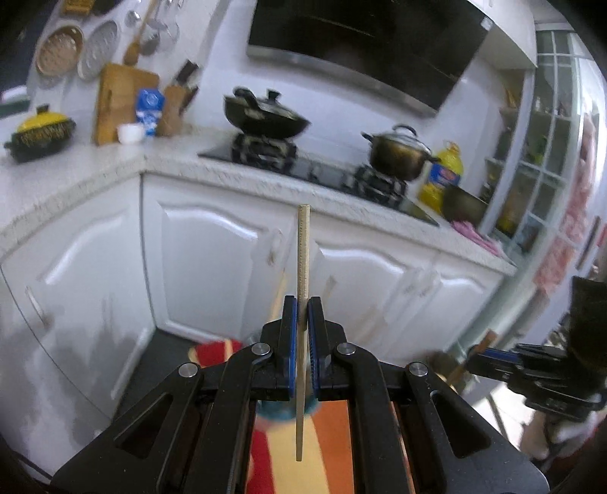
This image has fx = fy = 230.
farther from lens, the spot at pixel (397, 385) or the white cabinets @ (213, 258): white cabinets @ (213, 258)
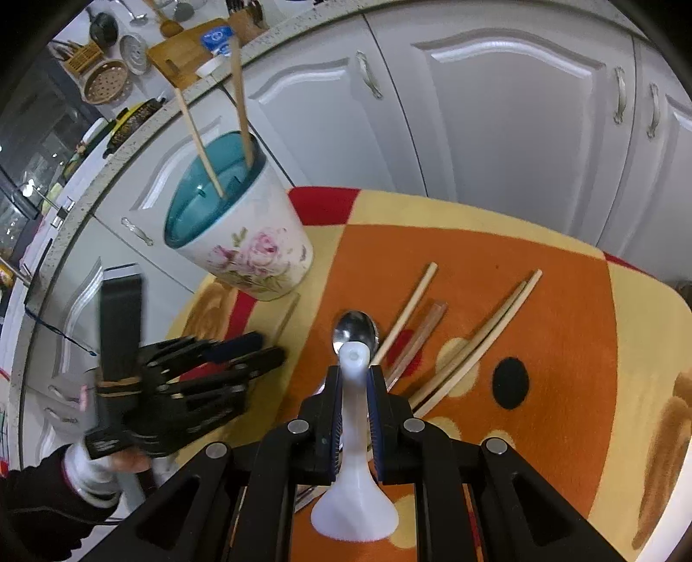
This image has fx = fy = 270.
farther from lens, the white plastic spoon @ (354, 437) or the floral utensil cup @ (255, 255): floral utensil cup
